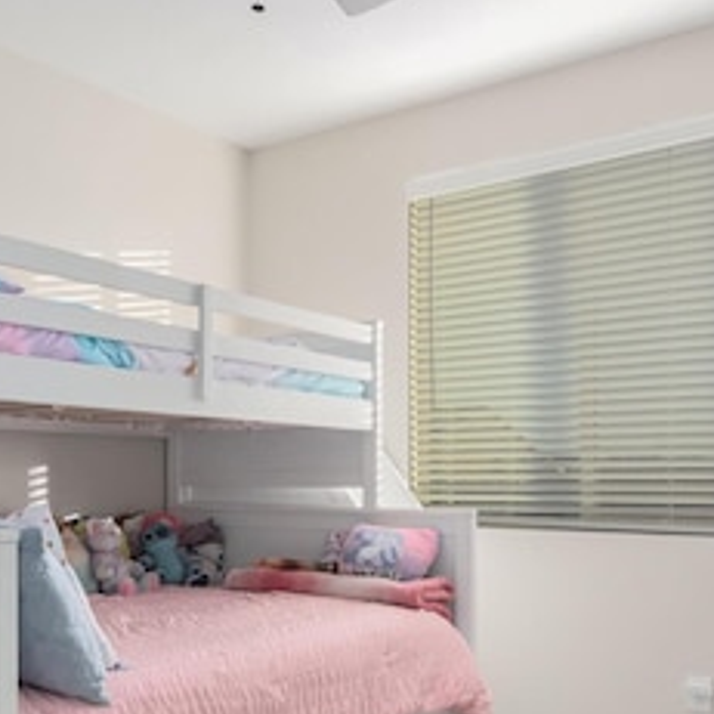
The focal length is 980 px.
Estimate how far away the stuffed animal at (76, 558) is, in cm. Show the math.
Endpoints: (69, 514), (89, 593)
Real size ≈ 28.1 cm
Size in pixels = √((89 - 69)² + (593 - 514)²) = 81 px
Distance = focal length × real size / size in pixels = 980 × 28.1 / 81 = 340.0 cm
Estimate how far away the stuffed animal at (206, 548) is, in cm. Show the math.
Endpoints: (200, 519), (209, 586)
Real size ≈ 25.9 cm
Size in pixels = √((209 - 200)² + (586 - 519)²) = 68 px
Distance = focal length × real size / size in pixels = 980 × 25.9 / 68 = 373.3 cm
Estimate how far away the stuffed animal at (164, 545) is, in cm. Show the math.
Endpoints: (152, 514), (170, 585)
Real size ≈ 27.6 cm
Size in pixels = √((170 - 152)² + (585 - 514)²) = 73 px
Distance = focal length × real size / size in pixels = 980 × 27.6 / 73 = 370.5 cm
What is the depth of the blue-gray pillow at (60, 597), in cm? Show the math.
Endpoints: (46, 505), (52, 695)
Real size ≈ 37.0 cm
Size in pixels = √((52 - 46)² + (695 - 505)²) = 190 px
Distance = focal length × real size / size in pixels = 980 × 37.0 / 190 = 190.8 cm
